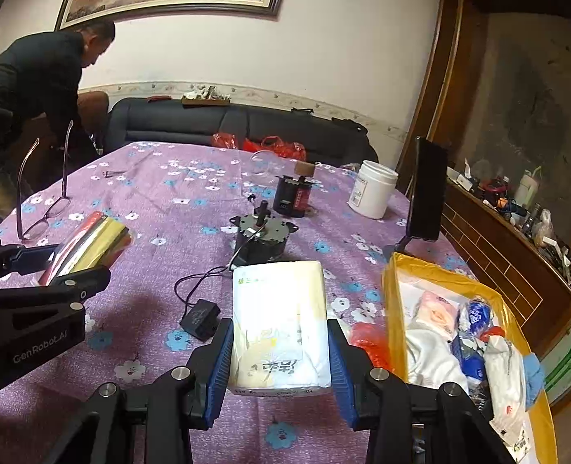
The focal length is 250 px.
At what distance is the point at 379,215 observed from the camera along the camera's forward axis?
518mm

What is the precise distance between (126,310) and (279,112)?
5.192 ft

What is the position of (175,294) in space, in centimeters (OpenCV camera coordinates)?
(-10.9, 6.0, 22.9)

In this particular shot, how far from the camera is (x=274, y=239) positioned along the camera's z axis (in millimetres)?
266

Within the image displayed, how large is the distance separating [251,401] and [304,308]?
105mm

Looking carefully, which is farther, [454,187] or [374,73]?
[374,73]

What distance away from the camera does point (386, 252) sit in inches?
16.01

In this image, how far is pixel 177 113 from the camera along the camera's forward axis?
4.378 feet

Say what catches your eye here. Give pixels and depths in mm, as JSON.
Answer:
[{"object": "white jar", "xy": [373, 194], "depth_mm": 495}, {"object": "small motor", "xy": [262, 237], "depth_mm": 261}, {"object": "purple flowered tablecloth", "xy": [165, 188], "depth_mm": 425}, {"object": "tissue pack", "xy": [279, 328], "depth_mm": 106}, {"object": "yellow-lined box", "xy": [392, 304], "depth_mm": 251}]

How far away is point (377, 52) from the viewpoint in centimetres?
143.2

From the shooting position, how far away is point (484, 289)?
0.309 m

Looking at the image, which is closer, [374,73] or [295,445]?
[295,445]

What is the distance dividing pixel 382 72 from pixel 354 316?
1.918m

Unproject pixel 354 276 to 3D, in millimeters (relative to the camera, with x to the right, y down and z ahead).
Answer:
(92, 58, 323)

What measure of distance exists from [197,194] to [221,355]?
383 millimetres

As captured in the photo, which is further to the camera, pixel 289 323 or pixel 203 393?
pixel 289 323

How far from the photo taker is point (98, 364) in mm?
138

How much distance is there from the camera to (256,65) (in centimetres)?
145.9
